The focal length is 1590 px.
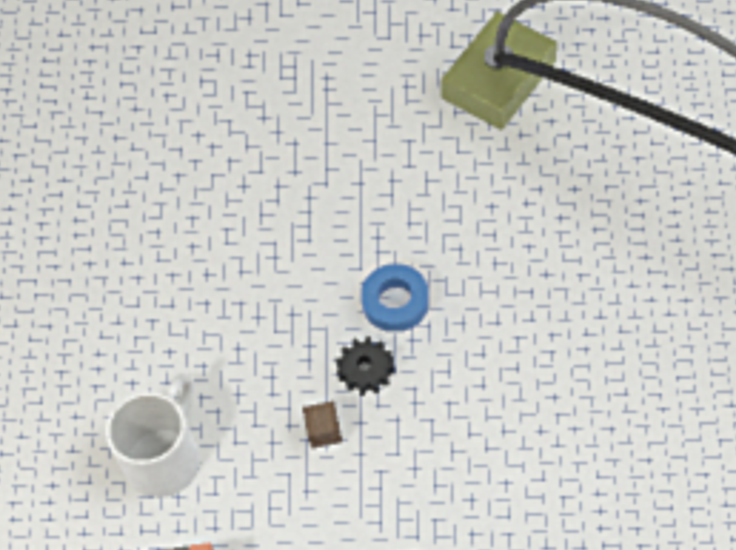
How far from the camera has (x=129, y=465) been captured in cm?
137.0

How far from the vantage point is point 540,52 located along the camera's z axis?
5.233 feet

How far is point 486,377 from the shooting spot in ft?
4.79

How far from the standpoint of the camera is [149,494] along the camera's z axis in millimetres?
1422

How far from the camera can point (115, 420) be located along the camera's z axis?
54.77 inches

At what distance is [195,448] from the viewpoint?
55.95 inches

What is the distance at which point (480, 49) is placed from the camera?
160.2 cm

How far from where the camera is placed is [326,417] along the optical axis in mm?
1421

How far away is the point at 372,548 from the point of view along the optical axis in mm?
1388

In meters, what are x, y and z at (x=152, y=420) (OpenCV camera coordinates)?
(-0.191, 0.130, 1.435)
